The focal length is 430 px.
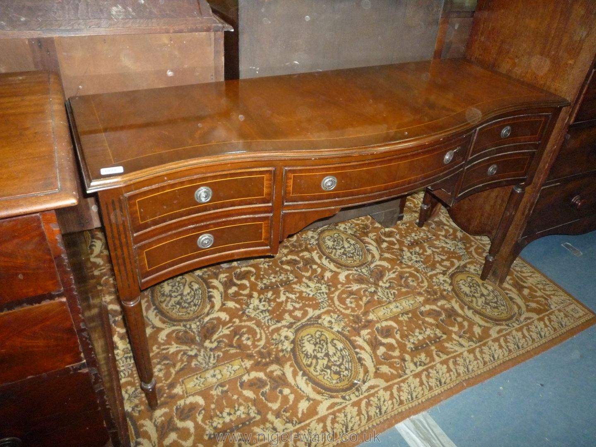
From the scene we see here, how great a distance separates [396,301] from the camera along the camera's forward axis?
224 centimetres

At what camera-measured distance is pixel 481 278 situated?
2432 millimetres

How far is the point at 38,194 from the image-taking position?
0.88m

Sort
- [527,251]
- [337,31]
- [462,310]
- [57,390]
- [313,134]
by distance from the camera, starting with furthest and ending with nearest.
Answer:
1. [527,251]
2. [462,310]
3. [337,31]
4. [313,134]
5. [57,390]

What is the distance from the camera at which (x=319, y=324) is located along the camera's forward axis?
206 cm

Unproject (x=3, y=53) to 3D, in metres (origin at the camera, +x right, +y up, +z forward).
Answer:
(-0.94, 0.54, 1.36)

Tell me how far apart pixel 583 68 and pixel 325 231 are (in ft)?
4.96

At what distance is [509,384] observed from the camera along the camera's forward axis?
1.91 metres

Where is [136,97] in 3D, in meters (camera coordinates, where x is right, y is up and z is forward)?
(-0.56, 0.44, 1.49)

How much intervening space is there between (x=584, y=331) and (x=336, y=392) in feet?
4.52

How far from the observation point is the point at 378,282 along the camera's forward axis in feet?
7.66

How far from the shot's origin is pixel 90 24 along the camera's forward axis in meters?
1.43

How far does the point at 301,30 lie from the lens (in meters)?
1.79

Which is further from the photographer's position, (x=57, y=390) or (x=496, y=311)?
(x=496, y=311)

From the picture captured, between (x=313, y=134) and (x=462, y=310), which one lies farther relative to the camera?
(x=462, y=310)

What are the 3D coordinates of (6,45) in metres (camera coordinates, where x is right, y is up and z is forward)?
(-0.92, 0.56, 1.35)

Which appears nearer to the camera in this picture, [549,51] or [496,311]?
[549,51]

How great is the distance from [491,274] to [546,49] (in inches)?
47.3

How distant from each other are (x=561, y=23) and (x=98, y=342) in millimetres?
2234

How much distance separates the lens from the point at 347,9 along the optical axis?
1.85 metres

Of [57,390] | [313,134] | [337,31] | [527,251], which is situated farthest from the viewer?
[527,251]

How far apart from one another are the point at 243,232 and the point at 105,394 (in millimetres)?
626

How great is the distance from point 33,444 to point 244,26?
1.55 m
